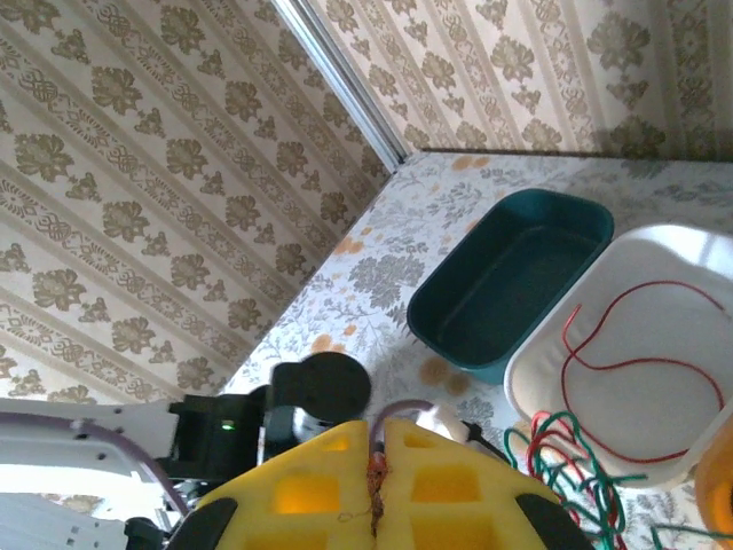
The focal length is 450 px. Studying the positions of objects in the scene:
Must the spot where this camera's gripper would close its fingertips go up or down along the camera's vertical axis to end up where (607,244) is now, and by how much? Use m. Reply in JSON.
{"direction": "up", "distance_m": 0.067}

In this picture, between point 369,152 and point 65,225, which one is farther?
point 369,152

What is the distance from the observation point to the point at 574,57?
1.799ft

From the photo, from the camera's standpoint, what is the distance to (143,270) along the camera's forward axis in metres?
0.735

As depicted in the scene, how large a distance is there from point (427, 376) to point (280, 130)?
52.9cm

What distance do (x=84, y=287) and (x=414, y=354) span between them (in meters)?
0.518

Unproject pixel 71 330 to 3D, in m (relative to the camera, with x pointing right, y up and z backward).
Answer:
(-0.465, -0.087, -0.691)

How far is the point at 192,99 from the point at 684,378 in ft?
2.482

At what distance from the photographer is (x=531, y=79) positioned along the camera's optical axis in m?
0.613

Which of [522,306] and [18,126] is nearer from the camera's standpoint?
[522,306]

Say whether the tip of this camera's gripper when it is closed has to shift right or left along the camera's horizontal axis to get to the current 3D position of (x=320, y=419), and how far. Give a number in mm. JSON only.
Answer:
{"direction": "left", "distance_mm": 32}

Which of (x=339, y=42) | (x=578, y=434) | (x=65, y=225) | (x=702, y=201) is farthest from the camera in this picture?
(x=339, y=42)

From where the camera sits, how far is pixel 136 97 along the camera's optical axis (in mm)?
672

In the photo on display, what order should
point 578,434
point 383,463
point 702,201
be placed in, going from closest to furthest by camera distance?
point 383,463 → point 578,434 → point 702,201

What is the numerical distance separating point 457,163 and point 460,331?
1.205 feet

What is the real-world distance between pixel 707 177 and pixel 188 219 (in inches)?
29.30

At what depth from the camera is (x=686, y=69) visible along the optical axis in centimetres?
47.6

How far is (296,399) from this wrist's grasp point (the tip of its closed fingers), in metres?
0.205

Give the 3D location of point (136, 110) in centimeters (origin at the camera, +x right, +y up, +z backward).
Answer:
(-35.6, 25.0, -67.6)

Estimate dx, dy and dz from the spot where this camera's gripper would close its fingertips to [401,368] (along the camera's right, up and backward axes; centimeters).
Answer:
(4.1, -8.8, -50.0)

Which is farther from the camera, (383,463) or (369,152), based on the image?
(369,152)

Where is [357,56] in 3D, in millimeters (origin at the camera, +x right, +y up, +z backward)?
(-22, 397, -811)

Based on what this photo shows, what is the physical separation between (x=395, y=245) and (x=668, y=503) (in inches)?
19.96

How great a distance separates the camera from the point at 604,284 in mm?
461

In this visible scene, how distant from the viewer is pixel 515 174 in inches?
27.65

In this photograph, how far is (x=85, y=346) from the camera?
707 millimetres

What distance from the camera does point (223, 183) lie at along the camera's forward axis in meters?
0.783
